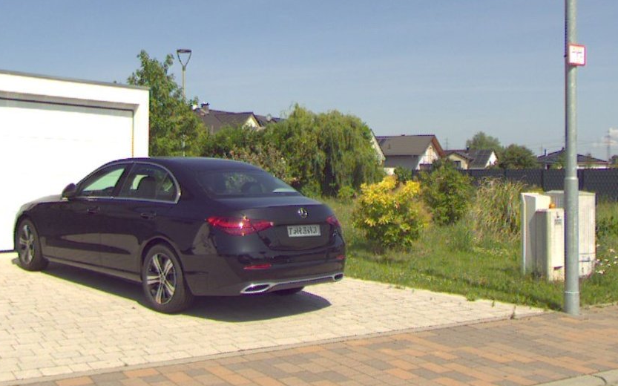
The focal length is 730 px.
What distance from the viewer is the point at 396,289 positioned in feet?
27.1

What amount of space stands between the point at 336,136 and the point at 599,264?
1624 inches

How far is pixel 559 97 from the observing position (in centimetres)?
762

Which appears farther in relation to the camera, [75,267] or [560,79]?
[75,267]

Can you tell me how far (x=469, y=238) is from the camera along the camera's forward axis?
511 inches

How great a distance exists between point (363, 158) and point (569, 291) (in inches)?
1700

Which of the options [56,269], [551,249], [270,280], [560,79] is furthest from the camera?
[551,249]

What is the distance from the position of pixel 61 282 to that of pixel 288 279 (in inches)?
107

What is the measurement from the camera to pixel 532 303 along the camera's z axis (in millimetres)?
7844

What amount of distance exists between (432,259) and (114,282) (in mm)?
4650

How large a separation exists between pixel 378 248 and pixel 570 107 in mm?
4785

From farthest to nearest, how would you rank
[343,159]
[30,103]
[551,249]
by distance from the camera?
[343,159] > [30,103] > [551,249]

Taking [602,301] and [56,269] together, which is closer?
[602,301]

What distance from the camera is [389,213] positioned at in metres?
11.9

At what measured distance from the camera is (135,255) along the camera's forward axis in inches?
280

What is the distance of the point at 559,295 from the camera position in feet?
25.4

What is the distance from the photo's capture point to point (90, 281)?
799cm

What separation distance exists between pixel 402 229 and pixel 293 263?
18.6ft

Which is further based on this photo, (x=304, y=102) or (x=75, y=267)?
(x=304, y=102)

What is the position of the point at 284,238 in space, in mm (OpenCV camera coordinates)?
(-240, 399, 6727)

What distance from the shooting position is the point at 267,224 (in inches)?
266

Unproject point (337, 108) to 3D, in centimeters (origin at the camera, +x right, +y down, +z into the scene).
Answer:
(192, -598, 5363)

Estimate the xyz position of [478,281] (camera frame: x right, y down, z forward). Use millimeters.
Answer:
(1961, 986, 8884)
